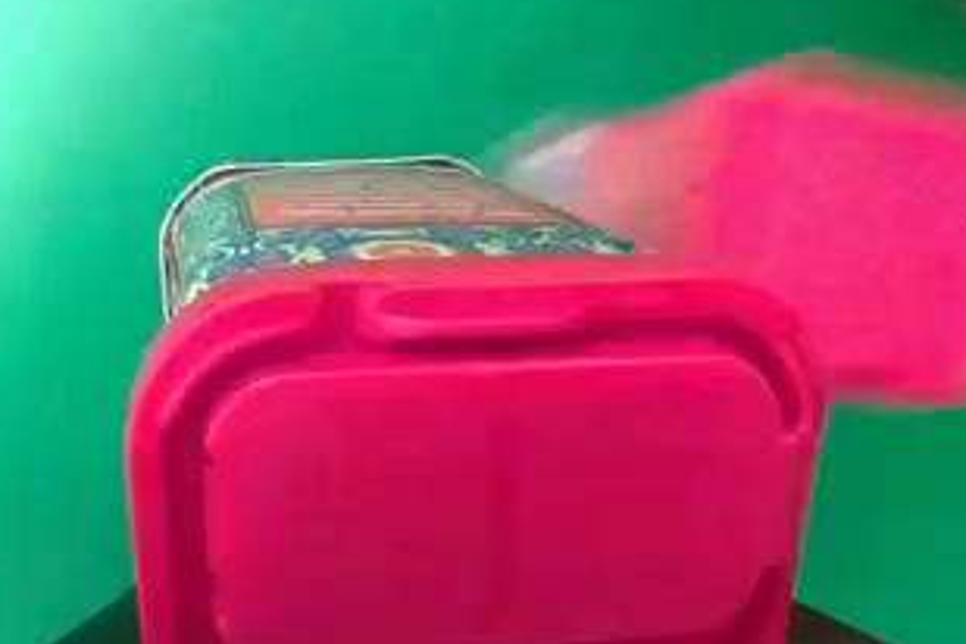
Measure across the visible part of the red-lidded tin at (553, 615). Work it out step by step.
Actual span ≈ 4.8 cm
Endpoints: (139, 615), (786, 615)
Span in pixels = 786 - 139 = 647 px
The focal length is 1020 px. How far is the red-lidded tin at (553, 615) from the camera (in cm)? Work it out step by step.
Distance from the camera = focal length * actual span / span in pixels = 1020 * 4.8 / 647 = 7.6 cm
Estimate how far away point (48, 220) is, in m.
0.200
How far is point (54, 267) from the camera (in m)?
0.202
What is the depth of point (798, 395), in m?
0.069
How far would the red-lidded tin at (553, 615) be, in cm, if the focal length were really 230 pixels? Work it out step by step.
Distance from the camera = focal length * actual span / span in pixels = 230 * 4.8 / 647 = 1.7 cm
